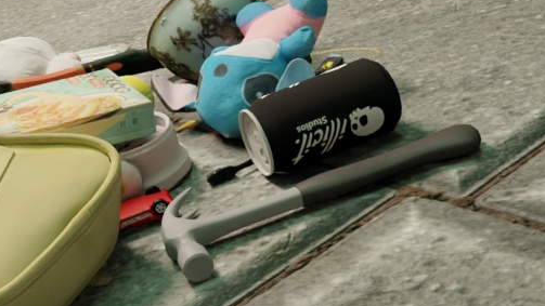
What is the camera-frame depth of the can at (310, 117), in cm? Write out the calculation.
Edge pixels: (245, 147), (396, 86)
Physical size parallel to the image plane ≈ 16.2 cm
Size in the image = sqrt((396 - 245)^2 + (147 - 86)^2) = 163 px
Focal length ≈ 990 px
Distance from the camera = focal length * physical size / size in the image = 990 * 16.2 / 163 = 98.4 cm
